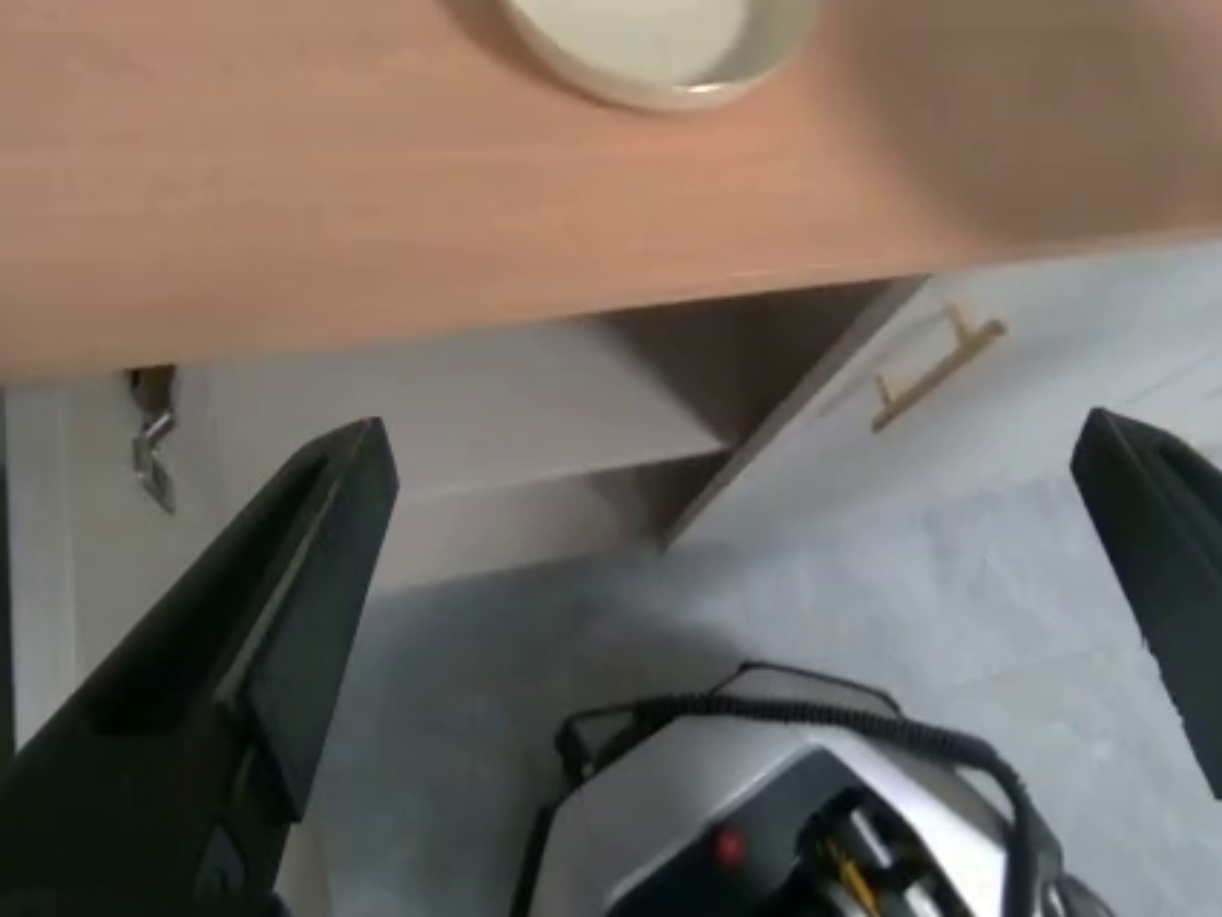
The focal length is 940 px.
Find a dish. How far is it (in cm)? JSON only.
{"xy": [651, 15], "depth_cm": 40.2}
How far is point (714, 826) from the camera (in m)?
0.864
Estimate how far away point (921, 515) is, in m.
1.294
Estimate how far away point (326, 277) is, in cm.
33.8
